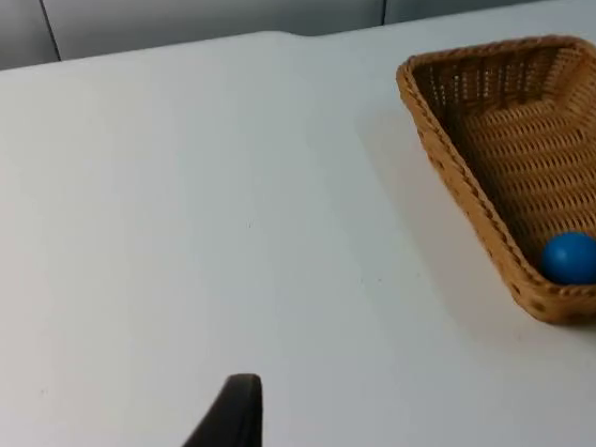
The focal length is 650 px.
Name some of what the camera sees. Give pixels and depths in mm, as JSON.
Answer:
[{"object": "ball", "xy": [574, 258], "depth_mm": 478}, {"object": "basket", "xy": [449, 155], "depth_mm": 523}]

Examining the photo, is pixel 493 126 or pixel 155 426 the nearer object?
pixel 155 426

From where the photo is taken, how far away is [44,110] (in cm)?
67.5

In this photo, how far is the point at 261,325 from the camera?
476 mm

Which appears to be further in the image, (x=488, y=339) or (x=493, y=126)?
(x=493, y=126)

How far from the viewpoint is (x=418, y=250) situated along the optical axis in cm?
52.4

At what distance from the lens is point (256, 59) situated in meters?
0.737

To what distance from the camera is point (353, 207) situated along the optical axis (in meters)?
0.561

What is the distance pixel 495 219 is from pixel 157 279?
257 mm

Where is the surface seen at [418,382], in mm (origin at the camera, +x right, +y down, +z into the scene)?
(81, 107, 441)

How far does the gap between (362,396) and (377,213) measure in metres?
0.175

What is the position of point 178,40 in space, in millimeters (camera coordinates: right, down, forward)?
(-146, -223, 803)

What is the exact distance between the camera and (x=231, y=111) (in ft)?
2.186

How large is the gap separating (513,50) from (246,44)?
299 mm

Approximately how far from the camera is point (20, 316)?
19.16 inches

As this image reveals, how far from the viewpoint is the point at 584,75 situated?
2.056 feet

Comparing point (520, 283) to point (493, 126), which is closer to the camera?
point (520, 283)

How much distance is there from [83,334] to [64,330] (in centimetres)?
1.5
